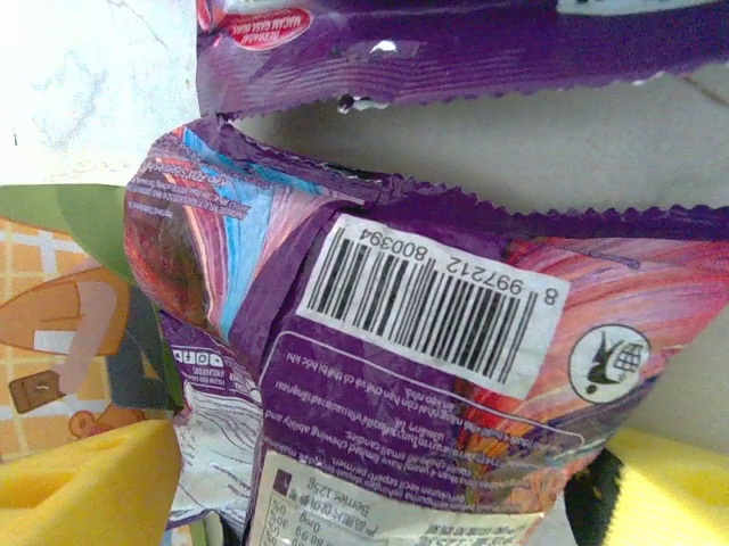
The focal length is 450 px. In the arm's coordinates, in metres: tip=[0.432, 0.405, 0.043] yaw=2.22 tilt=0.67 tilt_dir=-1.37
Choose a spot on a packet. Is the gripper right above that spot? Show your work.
Packet: pixel (447, 349)
Going straight down, the gripper lands at: (366, 443)
Gap right in the picture: about 0.024 m
Gap up in the picture: about 0.030 m
Picture right, in the arm's axes = (cos(yaw), sin(yaw)) = (cos(2.22), sin(2.22)) = (-0.605, 0.797)
Picture up, in the arm's axes = (-sin(yaw), cos(yaw)) = (-0.797, -0.605)
Move = gap right * picture right + gap up * picture up = 0.024 * (-0.605, 0.797) + 0.030 * (-0.797, -0.605) = (-0.038, 0.001) m
New position = tip + move = (0.432, 0.405) + (-0.038, 0.001) = (0.394, 0.406) m
Length of the move = sqrt((-0.038)^2 + 0.001^2) = 0.038 m
Lined up (within 0.02 m)? 0.038 >= 0.02, so no
